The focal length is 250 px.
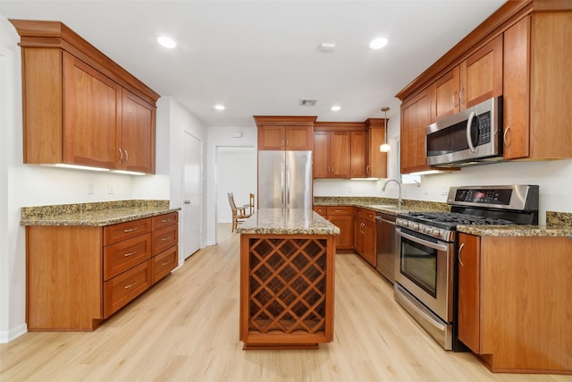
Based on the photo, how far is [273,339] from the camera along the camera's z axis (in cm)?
181

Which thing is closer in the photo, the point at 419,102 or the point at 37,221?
the point at 37,221

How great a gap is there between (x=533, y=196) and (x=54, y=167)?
4.01 metres

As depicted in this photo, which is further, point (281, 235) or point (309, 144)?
point (309, 144)

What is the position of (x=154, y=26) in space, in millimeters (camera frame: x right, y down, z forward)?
(-1056, -1317, 1994)

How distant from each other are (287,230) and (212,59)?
192cm

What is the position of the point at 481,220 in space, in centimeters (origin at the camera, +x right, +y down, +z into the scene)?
(154, 23, 196)

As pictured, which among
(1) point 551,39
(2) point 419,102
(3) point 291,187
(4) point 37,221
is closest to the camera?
(1) point 551,39

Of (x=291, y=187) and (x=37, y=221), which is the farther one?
(x=291, y=187)

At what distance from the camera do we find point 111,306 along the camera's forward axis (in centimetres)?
218

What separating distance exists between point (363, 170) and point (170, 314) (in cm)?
397

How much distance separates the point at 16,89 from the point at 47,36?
500 millimetres

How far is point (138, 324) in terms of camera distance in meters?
2.20

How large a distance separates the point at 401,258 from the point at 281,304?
1440 millimetres

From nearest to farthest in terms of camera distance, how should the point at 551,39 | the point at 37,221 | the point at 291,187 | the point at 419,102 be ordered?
the point at 551,39 → the point at 37,221 → the point at 419,102 → the point at 291,187

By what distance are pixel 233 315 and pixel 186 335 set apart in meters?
0.45

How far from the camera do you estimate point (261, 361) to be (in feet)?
5.66

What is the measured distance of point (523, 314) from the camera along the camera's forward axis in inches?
64.5

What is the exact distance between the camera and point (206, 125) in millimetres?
5098

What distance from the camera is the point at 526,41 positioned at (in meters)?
1.64

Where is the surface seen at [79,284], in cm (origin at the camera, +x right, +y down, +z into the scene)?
(-172, 77, 207)

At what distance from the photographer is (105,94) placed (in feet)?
8.39

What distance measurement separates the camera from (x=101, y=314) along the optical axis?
2.09m
